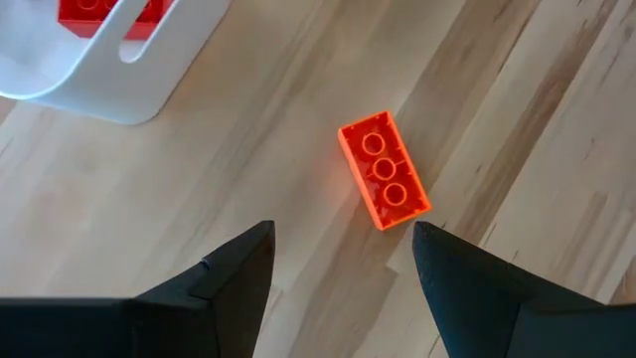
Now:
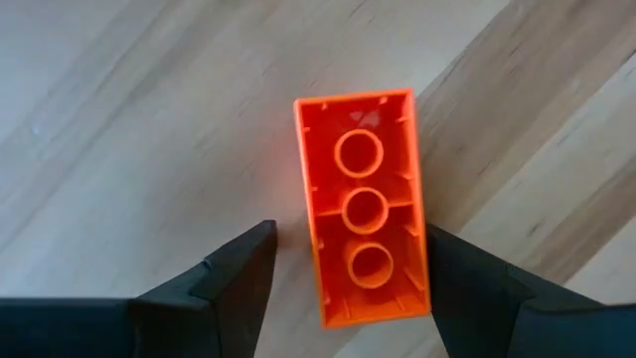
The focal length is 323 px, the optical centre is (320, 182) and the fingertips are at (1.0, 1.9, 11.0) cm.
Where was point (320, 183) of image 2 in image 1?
[359, 162]
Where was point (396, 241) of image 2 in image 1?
[403, 182]
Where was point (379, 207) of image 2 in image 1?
[391, 166]
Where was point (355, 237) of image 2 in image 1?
[383, 183]
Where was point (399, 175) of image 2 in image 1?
[396, 149]
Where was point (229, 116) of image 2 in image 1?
[306, 145]
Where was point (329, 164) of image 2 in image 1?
[361, 152]
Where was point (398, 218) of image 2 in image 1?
[402, 170]
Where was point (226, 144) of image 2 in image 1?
[307, 159]
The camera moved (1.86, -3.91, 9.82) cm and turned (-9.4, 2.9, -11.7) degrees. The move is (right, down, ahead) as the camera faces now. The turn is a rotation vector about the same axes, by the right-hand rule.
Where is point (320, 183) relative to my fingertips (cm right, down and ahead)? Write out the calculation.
In image 1: (359, 162)
Lens distortion: small
With the camera's turn undone = (359, 162) rotated by (9.4, -2.9, 11.7) degrees = (352, 115)
Disparity in y = 115 - 183 = -68 px
Pixels from centre = 115 - 182 = -67 px
Depth = (focal length * move down - pixels from centre * move ahead) / disparity = (323 * (-3.91) - (-67) * 9.82) / (-68) = (-1262.93 - (-657.94)) / (-68) = -604.99 / (-68) = 8.9 cm
Right of the camera = (x - centre x) * depth / focal length = (320 - 320) * 8.9 / 323 = 0.0 cm
Down from the camera = (y - centre y) * depth / focal length = (183 - 182) * 8.9 / 323 = 0.0 cm
Offset = (right, down, depth) - fingertips = (0.0, 0.0, 8.9) - (1.0, 1.9, 11.0) = (-1.0, -1.9, -2.1) cm
Between the fingers? no
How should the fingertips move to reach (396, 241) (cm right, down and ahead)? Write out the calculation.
In image 1: (403, 182)
Lens distortion: small
With the camera's turn undone = (403, 182) rotated by (9.4, -2.9, 11.7) degrees = (390, 144)
Disparity in y = 144 - 241 = -97 px
Pixels from centre = 144 - 182 = -38 px
Depth = (focal length * move down - pixels from centre * move ahead) / disparity = (323 * (-3.91) - (-38) * 9.82) / (-97) = (-1262.93 - (-373.16)) / (-97) = -889.77 / (-97) = 9.2 cm
Right of the camera = (x - centre x) * depth / focal length = (396 - 320) * 9.2 / 323 = 2.2 cm
Down from the camera = (y - centre y) * depth / focal length = (241 - 182) * 9.2 / 323 = 1.7 cm
Offset = (right, down, depth) - fingertips = (2.2, 1.7, 9.2) - (1.0, 1.9, 11.0) = (1.2, -0.2, -1.8) cm
Between the fingers? yes
